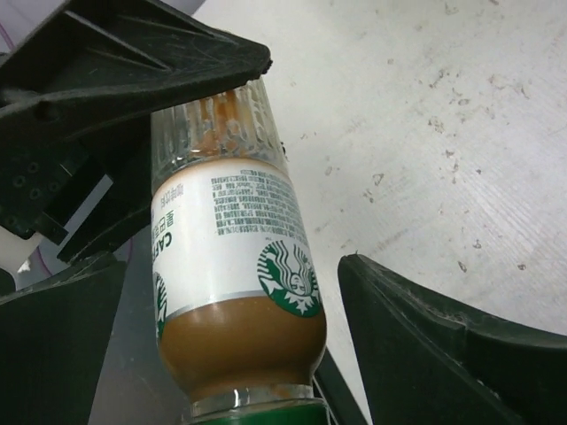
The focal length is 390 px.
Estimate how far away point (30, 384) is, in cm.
8.4
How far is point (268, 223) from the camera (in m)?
0.119
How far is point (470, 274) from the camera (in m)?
0.347
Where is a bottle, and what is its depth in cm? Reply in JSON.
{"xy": [241, 318], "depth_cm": 10.2}
